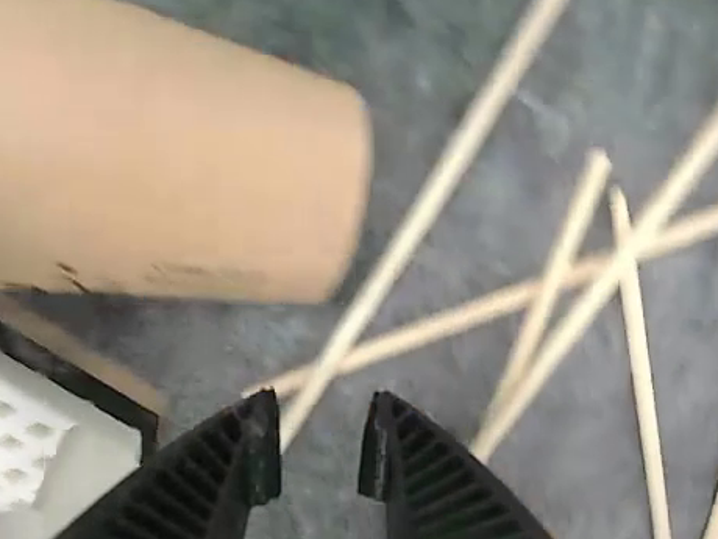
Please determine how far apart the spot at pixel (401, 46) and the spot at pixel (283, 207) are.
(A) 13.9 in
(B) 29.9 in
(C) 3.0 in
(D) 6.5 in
(C)

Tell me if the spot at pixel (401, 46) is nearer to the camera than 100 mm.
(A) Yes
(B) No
(B)

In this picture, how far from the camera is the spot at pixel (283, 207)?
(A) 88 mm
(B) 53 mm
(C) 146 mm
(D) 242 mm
(C)

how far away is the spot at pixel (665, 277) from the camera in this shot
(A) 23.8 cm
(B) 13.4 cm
(A)

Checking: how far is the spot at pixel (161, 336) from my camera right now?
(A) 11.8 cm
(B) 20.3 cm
(B)

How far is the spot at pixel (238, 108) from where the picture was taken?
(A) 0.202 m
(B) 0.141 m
(B)

